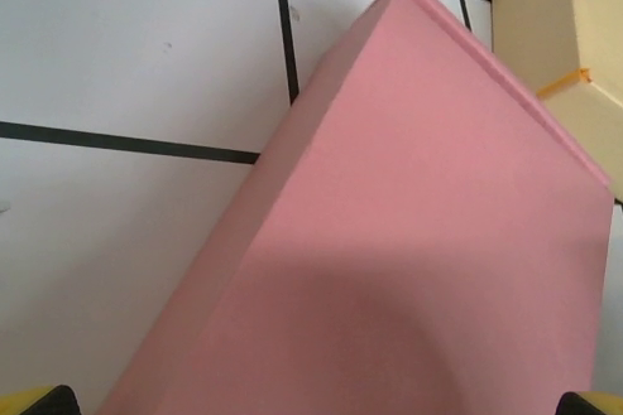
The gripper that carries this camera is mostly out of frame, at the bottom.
* **depth to the pink paper box @ (356, 365):** 10 cm
